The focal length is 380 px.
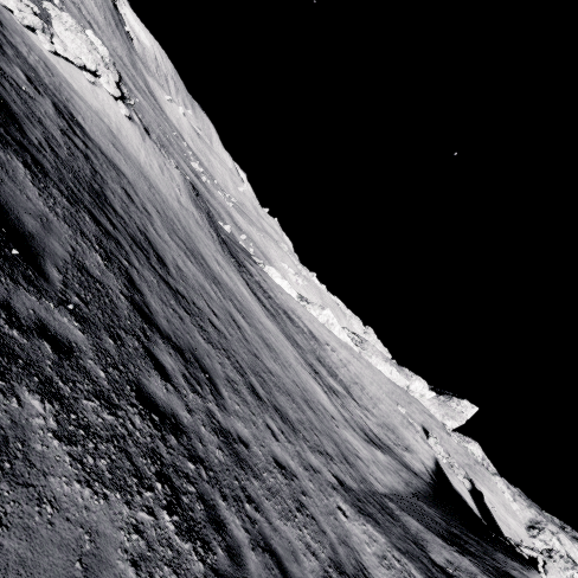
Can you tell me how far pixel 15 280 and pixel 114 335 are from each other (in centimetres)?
137

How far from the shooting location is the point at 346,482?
447 inches

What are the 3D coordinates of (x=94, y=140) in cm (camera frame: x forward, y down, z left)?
(1232, -461, 607)

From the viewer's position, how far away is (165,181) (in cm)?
1833

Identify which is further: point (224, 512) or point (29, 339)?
point (224, 512)

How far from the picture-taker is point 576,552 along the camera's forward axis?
3543 cm

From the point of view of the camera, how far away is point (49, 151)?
7469mm

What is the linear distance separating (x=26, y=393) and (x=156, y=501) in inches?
58.5

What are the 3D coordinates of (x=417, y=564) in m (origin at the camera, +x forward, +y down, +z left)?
(10.35, 7.89, -3.68)

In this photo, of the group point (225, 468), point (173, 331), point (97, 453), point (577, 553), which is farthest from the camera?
point (577, 553)

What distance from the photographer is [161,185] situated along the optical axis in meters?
17.4

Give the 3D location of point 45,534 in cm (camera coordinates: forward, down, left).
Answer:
(225, 147, 145)

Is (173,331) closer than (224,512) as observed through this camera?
No

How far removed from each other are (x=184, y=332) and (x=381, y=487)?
38.5 ft

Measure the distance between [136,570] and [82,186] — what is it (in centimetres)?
733

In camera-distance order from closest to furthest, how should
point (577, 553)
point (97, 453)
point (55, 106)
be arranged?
point (97, 453), point (55, 106), point (577, 553)

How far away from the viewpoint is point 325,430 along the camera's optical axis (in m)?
13.7

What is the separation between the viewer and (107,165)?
1144cm

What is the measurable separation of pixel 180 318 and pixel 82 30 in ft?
56.7

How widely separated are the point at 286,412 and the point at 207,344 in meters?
3.78

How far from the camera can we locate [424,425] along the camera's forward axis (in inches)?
1484

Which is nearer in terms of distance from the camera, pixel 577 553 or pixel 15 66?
pixel 15 66

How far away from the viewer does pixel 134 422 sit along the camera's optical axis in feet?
12.9
